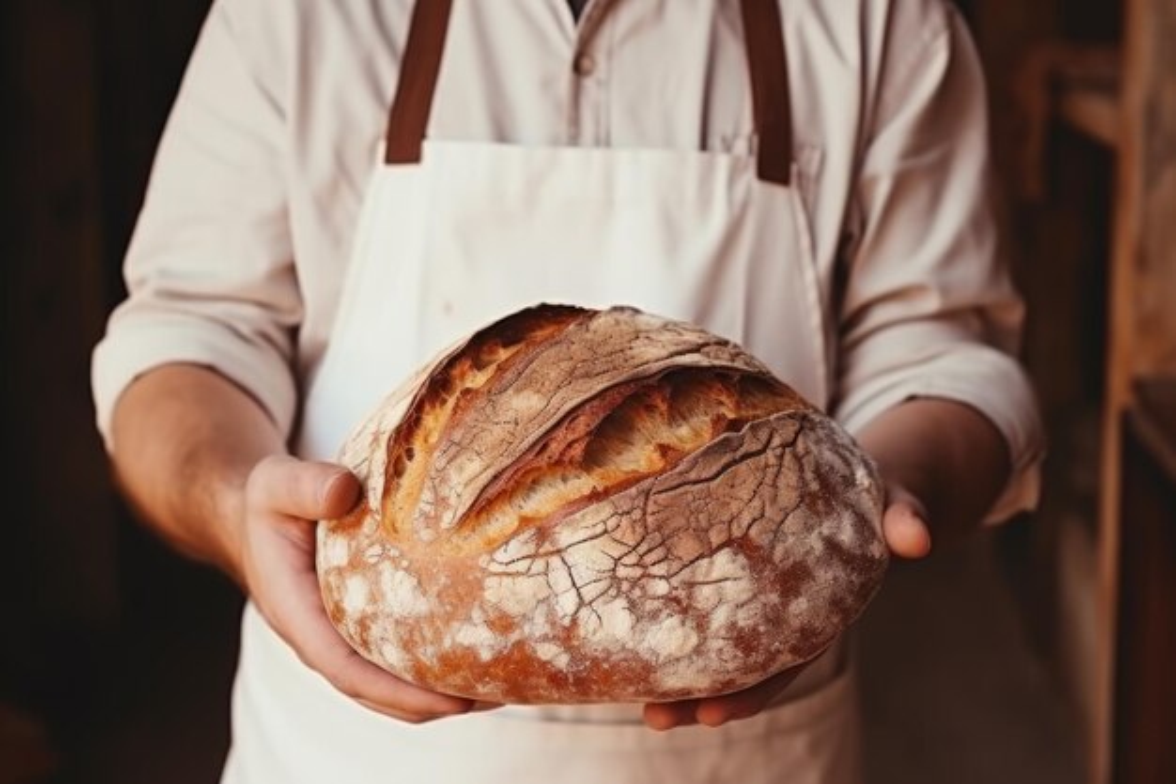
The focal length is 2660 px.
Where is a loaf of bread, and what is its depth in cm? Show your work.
Location: (600, 519)
Endpoints: (318, 531), (882, 508)
Size in the image = √((882 - 318)² + (531 - 508)²) = 564 px
True size ≈ 27.0 cm
Depth = focal length × true size / size in the image = 2660 × 27.0 / 564 = 127.3 cm
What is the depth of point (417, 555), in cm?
127.3
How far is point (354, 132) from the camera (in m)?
1.534
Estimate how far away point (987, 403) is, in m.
1.527
